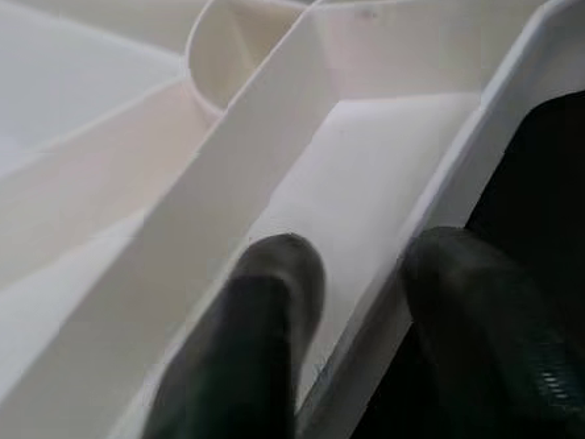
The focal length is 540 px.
Between the spot at pixel <231, 137> and the spot at pixel <372, 330>, the greater distance from the camera belongs to the spot at pixel <231, 137>.
The estimated depth of the spot at pixel <422, 21> from the camera is 13.4 cm.
In this photo, of the spot at pixel <413, 297> and the spot at pixel <237, 206>, the one closer to the camera is the spot at pixel <413, 297>.
Measured point to point, the spot at pixel <422, 21> and the spot at pixel <413, 297> are 7.8 cm apart.
The distance from the camera to the spot at pixel <427, 303> is 8.3 cm.
The spot at pixel <467, 314> appears at a camera distance of 6.8 cm.
